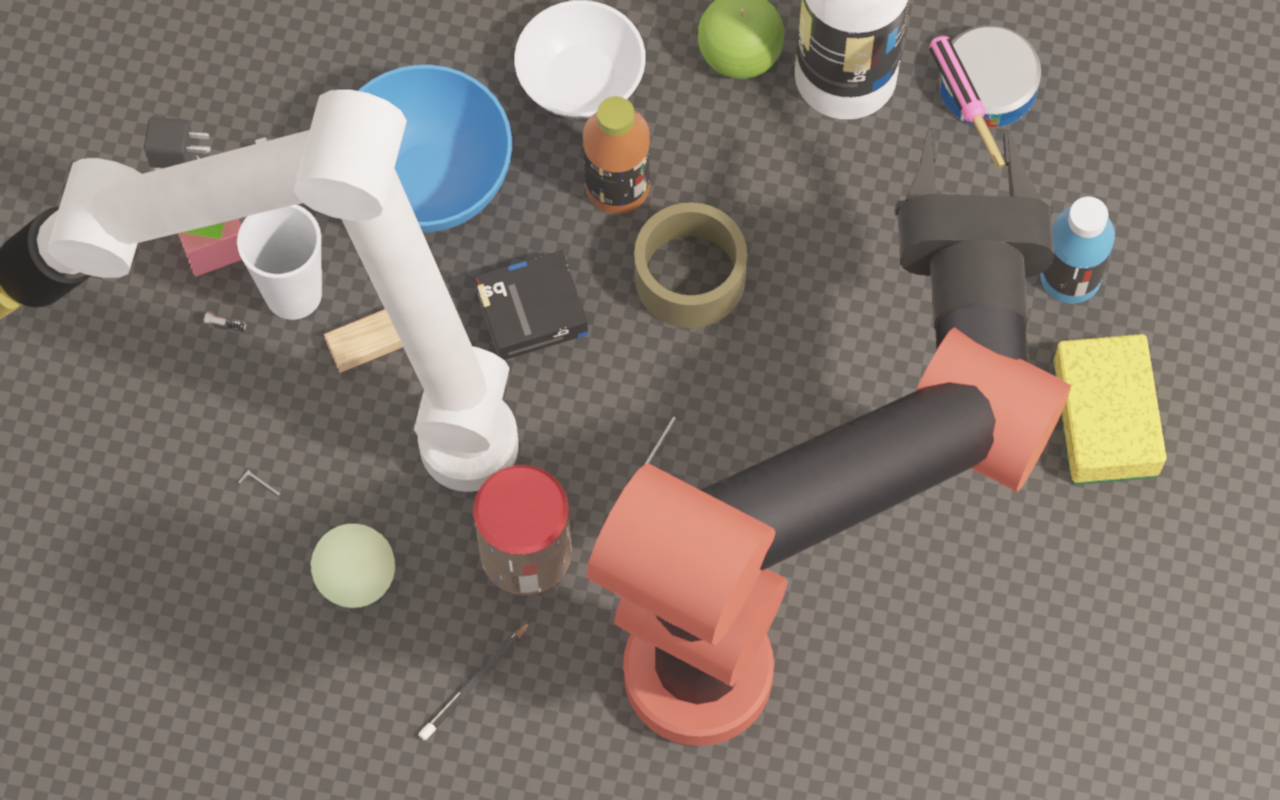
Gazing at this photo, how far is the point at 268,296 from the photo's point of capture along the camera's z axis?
2.595 m

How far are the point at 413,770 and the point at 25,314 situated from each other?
0.517 meters

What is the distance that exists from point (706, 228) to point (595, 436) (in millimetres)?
202

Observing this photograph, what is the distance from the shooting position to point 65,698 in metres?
2.518

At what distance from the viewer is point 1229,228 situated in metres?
2.667

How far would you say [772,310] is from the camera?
264.1 cm

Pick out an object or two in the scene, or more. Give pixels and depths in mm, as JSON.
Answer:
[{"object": "screwdriver", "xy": [964, 92], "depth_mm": 2488}]

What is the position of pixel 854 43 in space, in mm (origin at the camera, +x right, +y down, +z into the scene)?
(175, -292, 2581)

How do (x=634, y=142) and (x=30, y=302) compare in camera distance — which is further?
(x=634, y=142)

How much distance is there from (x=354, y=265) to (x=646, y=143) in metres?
0.272

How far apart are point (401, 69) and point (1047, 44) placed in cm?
56.0

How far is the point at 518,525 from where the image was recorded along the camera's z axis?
245.4 cm

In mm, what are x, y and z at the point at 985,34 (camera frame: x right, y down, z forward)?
(295, -312, 2697)

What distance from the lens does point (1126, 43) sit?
273.3 centimetres

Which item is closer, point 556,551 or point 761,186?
point 556,551

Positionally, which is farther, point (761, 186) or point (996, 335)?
point (761, 186)

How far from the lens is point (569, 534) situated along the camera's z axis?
2.506 metres

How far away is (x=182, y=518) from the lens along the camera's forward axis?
2.575 meters
